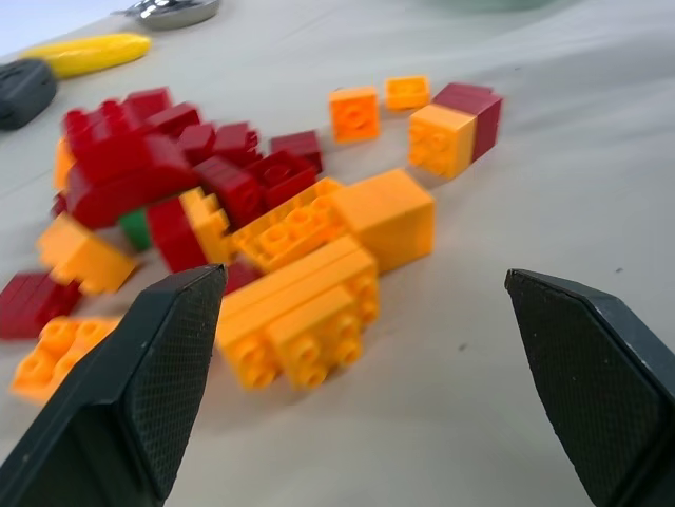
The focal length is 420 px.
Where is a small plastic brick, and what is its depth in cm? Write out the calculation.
Position in the image: (354, 115)
Edge pixels: (352, 89), (357, 140)
Span in pixels = √((357 - 352)² + (140 - 89)²) = 51 px
Physical span ≈ 3.3 cm
Depth = focal length · physical span / span in pixels = 420 · 3.3 / 51 = 27.2 cm
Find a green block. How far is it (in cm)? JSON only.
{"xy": [134, 224], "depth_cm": 21.6}
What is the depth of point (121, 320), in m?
0.07
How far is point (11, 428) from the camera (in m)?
0.15
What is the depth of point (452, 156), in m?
0.23
